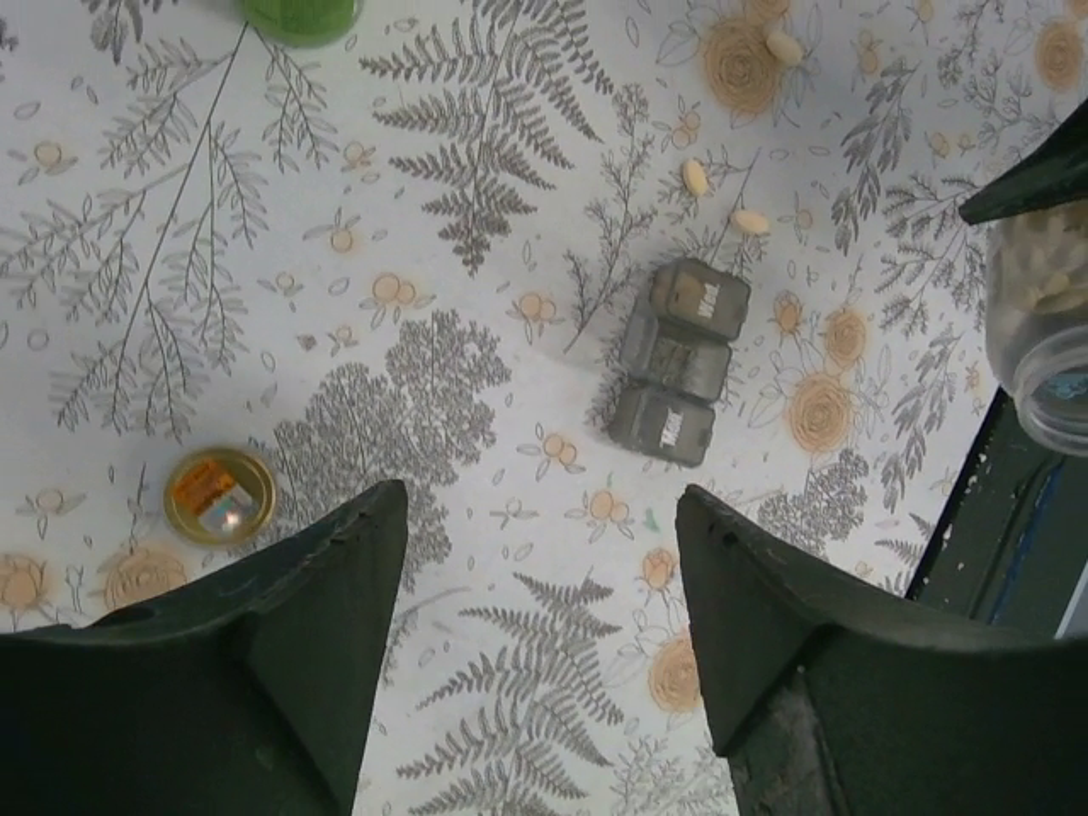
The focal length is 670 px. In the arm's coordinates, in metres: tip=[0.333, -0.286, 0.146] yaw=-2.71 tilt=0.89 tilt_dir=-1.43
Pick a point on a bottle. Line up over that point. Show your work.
Bottle: pixel (293, 26)
Going straight down, the gripper lands at: (433, 451)
Error right in the image ~ -0.055 m
Error up in the image ~ 0.151 m
Image right, in the arm's axes = (cos(yaw), sin(yaw)) = (cos(-2.71), sin(-2.71)) = (-0.908, -0.418)
Image up, in the arm's axes = (-sin(yaw), cos(yaw)) = (0.418, -0.908)
Move = error right * image right + error up * image up = -0.055 * (-0.908, -0.418) + 0.151 * (0.418, -0.908) = (0.113, -0.114) m
Target = tip + move = (0.333, -0.286) + (0.113, -0.114) = (0.446, -0.400) m
Length of the move = sqrt(0.113**2 + (-0.114)**2) = 0.161 m
Lined up before moving (within 0.02 m)? 0.161 >= 0.02, so no
